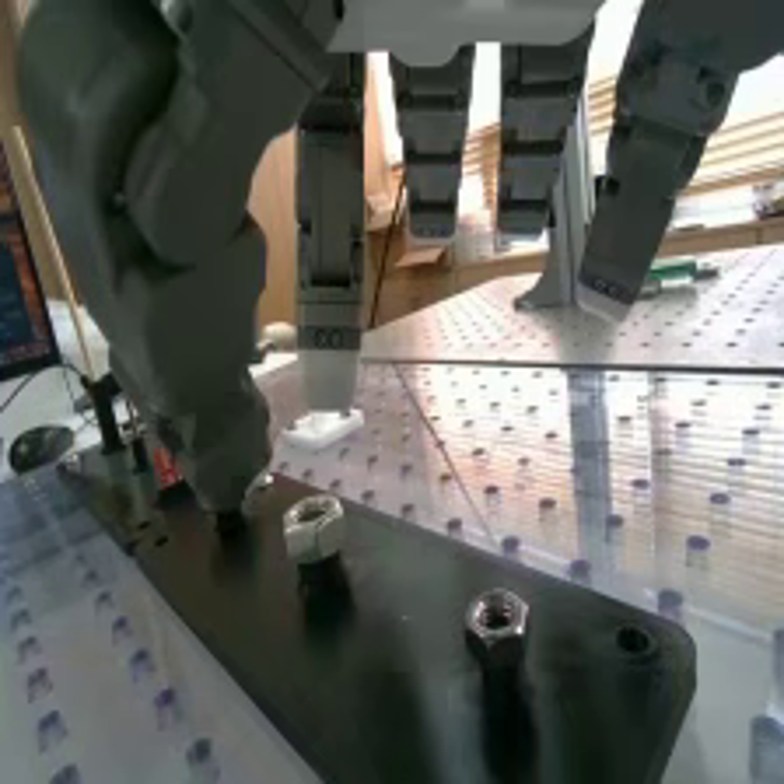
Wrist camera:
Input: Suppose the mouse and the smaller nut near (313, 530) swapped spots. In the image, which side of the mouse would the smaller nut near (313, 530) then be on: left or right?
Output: left
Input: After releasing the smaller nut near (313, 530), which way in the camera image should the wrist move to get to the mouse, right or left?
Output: left
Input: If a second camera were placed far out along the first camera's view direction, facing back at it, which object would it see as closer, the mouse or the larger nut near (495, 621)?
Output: the mouse
